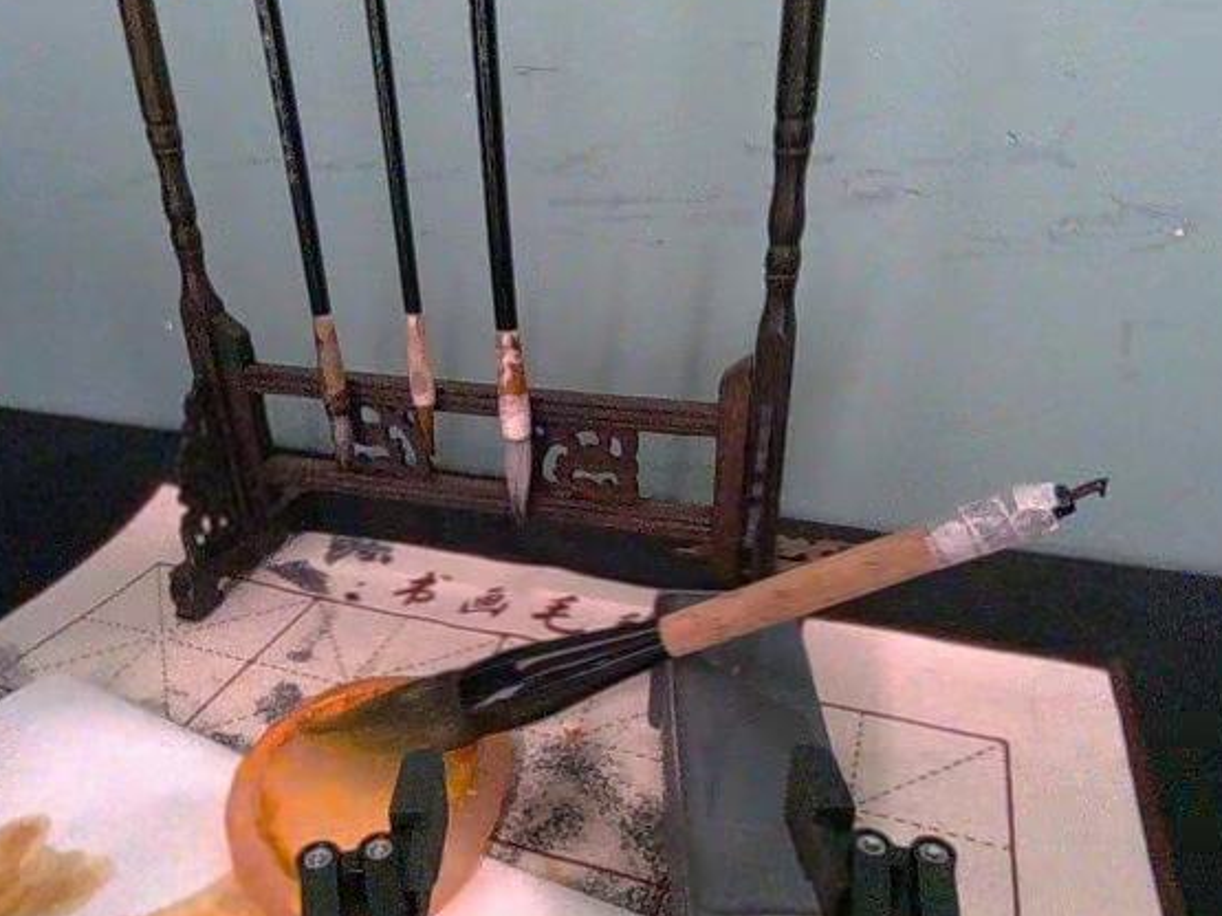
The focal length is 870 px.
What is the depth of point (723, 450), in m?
0.33
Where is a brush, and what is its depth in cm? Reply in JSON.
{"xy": [443, 710], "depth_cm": 29.0}
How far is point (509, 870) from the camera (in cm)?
27.6
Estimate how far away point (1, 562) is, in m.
0.47
